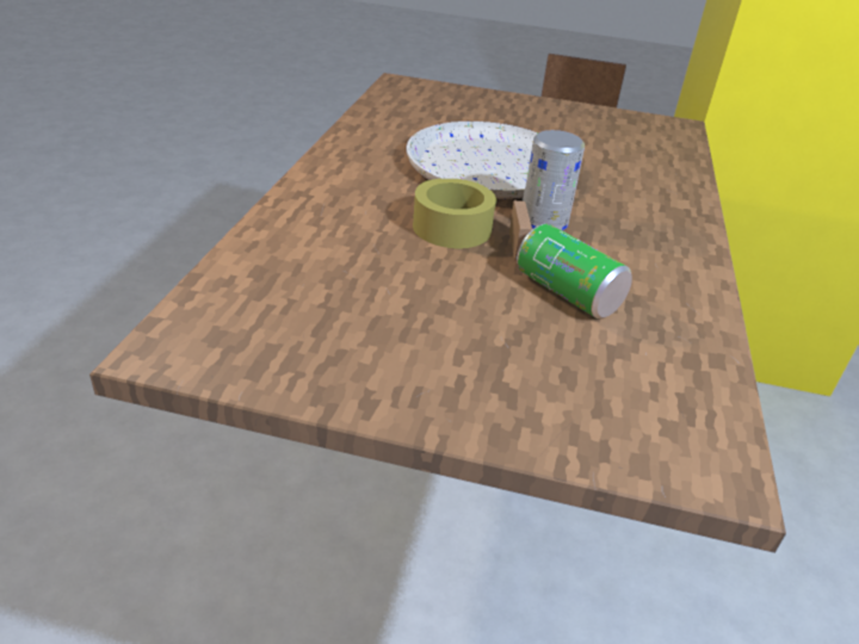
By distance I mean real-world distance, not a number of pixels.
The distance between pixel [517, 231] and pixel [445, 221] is 9.0cm.
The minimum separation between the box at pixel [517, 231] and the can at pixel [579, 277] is 1.7cm.
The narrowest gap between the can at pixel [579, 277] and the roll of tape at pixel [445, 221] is 8.0cm.
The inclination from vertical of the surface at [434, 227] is 0°.
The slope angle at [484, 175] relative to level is 0°.
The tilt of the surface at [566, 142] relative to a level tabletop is 1°.
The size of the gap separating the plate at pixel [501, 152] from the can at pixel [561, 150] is 1.9cm.
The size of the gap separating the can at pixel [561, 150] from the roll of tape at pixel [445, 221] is 4.5cm.
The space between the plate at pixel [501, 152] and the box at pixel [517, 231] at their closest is 7.1cm.
